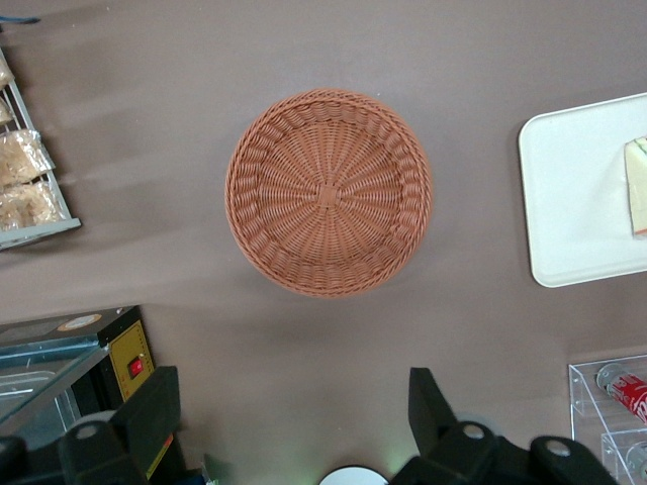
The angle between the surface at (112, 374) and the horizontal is 82°.
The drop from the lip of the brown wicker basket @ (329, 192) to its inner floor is 4.5 cm.
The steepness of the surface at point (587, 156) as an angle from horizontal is 0°.
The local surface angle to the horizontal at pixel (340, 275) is 49°.
